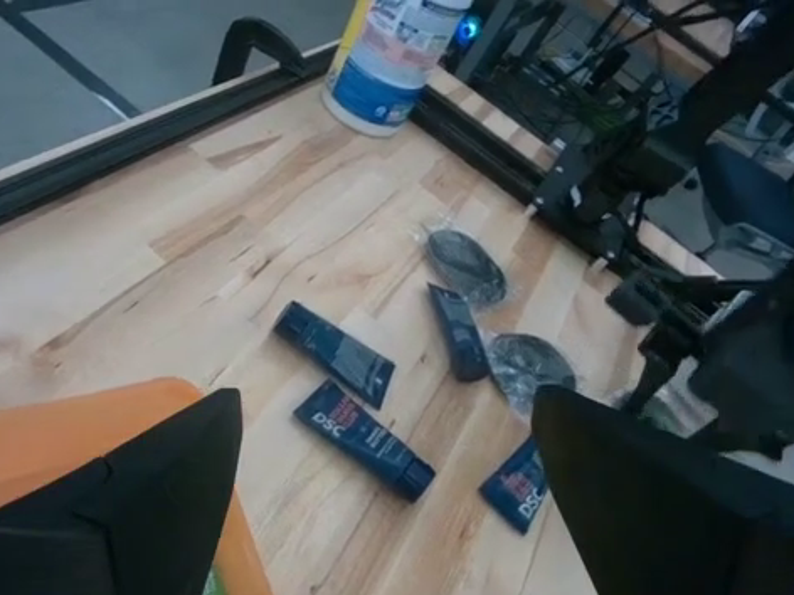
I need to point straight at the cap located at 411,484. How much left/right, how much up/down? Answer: 3.4 cm to the right, 18.2 cm down
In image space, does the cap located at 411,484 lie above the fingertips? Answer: no
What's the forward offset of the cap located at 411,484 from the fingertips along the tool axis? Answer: ~20.9 cm
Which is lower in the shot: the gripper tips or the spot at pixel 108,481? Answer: the spot at pixel 108,481
